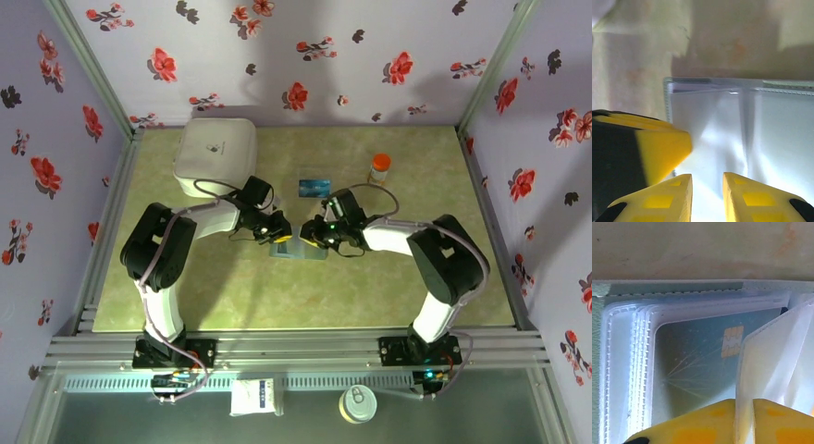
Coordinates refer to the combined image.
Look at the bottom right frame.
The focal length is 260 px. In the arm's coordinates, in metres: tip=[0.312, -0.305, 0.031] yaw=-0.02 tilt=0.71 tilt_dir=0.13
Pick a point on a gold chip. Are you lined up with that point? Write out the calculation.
Gold chip: pixel (732, 341)
Where the gripper would land if lowered vertically: (740, 391)
Offset right in the image: about 0.000 m
Offset up in the image: about 0.019 m
Image right, in the arm's axes = (cos(yaw), sin(yaw)) = (cos(-0.02), sin(-0.02)) = (1.000, -0.020)
Image up, in the arm's axes = (-sin(yaw), cos(yaw)) = (0.020, 1.000)
Move = offset right * image right + offset up * image up = 0.000 * (1.000, -0.020) + 0.019 * (0.020, 1.000) = (0.000, 0.019) m
New position = tip + move = (0.312, -0.305) + (0.000, 0.019) = (0.312, -0.286) m
Length of the move = sqrt(0.000^2 + 0.019^2) = 0.019 m
Lined up (within 0.02 m)? 0.019 < 0.02, so yes
